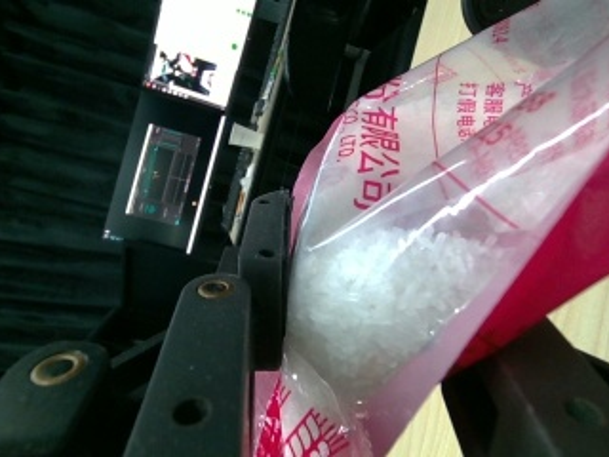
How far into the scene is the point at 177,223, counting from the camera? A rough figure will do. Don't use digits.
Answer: One hundred sixty-nine centimetres
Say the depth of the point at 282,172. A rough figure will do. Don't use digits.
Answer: One hundred ninety centimetres
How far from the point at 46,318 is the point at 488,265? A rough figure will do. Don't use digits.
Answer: Two hundred thirty-eight centimetres
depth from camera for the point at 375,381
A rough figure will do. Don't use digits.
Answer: Seven centimetres
